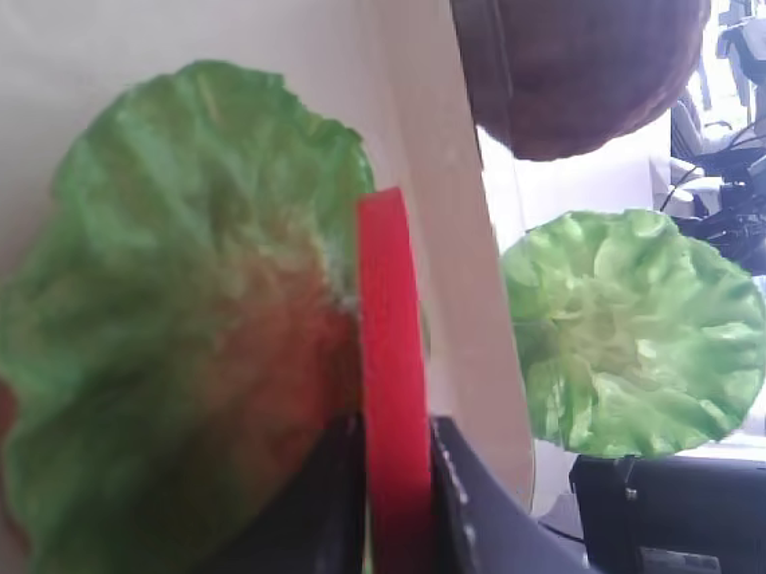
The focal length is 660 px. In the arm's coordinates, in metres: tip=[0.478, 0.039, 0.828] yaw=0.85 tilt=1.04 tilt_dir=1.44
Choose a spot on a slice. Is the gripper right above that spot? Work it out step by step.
Slice: pixel (391, 349)
Going straight down, the gripper lands at: (283, 437)
Gap right in the image ≈ -0.029 m (as if seen from straight overhead; perspective puts the point's pixel right of the landing spot)
Gap up in the image ≈ 0.016 m
Image right, in the arm's axes = (cos(yaw), sin(yaw)) = (cos(0.85), sin(0.85)) = (0.660, 0.751)
Image up, in the arm's axes = (-sin(yaw), cos(yaw)) = (-0.751, 0.660)
Move = gap right × image right + gap up × image up = -0.029 × (0.660, 0.751) + 0.016 × (-0.751, 0.660) = (-0.031, -0.011) m
Goal = tip + move = (0.478, 0.039) + (-0.031, -0.011) = (0.447, 0.028) m
Length of the move = √((-0.031)² + (-0.011)²) = 0.033 m
Lined up (within 0.02 m)? 0.033 ≥ 0.02, so no
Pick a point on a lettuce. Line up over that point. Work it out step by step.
Lettuce: pixel (161, 364)
Going straight down, the gripper lands at: (283, 437)
Gap right in the image ≈ -0.031 m
Gap up in the image ≈ 0.015 m
Image right, in the arm's axes = (cos(yaw), sin(yaw)) = (cos(0.85), sin(0.85)) = (0.660, 0.751)
Image up, in the arm's axes = (-sin(yaw), cos(yaw)) = (-0.751, 0.660)
Move = gap right × image right + gap up × image up = -0.031 × (0.660, 0.751) + 0.015 × (-0.751, 0.660) = (-0.032, -0.013) m
Goal = tip + move = (0.478, 0.039) + (-0.032, -0.013) = (0.446, 0.026) m
Length of the move = √((-0.032)² + (-0.013)²) = 0.035 m
Lined up to begin with (within 0.02 m)? 0.035 ≥ 0.02, so no
